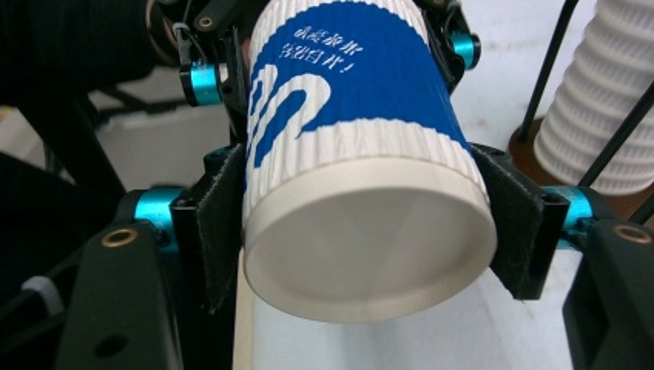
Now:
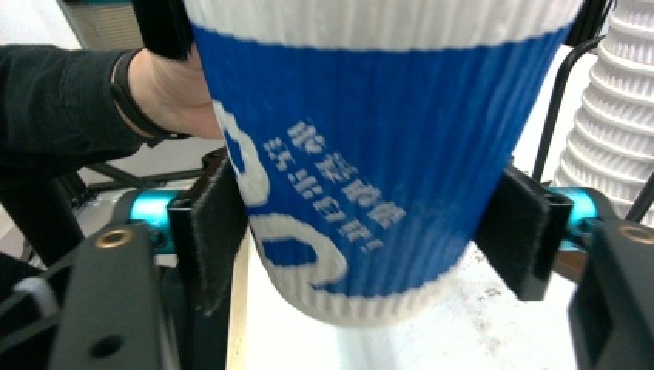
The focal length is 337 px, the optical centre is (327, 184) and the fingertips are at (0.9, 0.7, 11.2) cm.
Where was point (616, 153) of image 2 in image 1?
[606, 87]
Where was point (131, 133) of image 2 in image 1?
[152, 52]
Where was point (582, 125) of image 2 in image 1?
[581, 59]
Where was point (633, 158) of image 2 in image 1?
[619, 93]
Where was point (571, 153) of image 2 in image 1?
[566, 87]
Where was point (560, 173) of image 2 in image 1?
[555, 106]
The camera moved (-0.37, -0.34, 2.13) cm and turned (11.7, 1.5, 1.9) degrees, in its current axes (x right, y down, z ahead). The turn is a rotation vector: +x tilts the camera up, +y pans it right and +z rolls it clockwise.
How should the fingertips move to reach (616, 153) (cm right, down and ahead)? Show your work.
In image 1: (606, 87)
Lens distortion: small
With the camera's turn undone = (606, 87) rotated by (-11.7, -1.5, -1.9) degrees = (579, 151)
Disparity in x = 579 - 616 = -37 px
Pixels from centre = 579 - 327 = 252 px
Depth = (focal length × move right - pixels from centre × move ahead) / disparity = (337 × (-0.37) - 252 × 2.13) / (-37) = (-124.69 - 536.76) / (-37) = -661.45 / (-37) = 17.9 cm
Right of the camera ≈ 15.6 cm
Down from the camera ≈ -1.7 cm
Offset = (right, down, depth) - fingertips = (15.6, -1.7, 17.9) - (0.9, 0.7, 11.2) = (14.7, -2.4, 6.7) cm
If I closed now, would that point be between the fingertips? no
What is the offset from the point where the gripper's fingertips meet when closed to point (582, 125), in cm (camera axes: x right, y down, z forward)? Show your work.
In image 1: (581, 59)
Lens distortion: small
With the camera's turn undone = (581, 59) rotated by (-11.7, -1.5, -1.9) degrees = (552, 127)
Disparity in x = 552 - 582 = -30 px
Pixels from centre = 552 - 327 = 225 px
Depth = (focal length × move right - pixels from centre × move ahead) / disparity = (337 × (-0.37) - 225 × 2.13) / (-30) = (-124.69 - 479.25) / (-30) = -603.94 / (-30) = 20.1 cm
Right of the camera ≈ 15.4 cm
Down from the camera ≈ -3.6 cm
Offset = (right, down, depth) - fingertips = (15.4, -3.6, 20.1) - (0.9, 0.7, 11.2) = (14.5, -4.3, 8.9) cm
If I closed now, would that point be between the fingertips? no
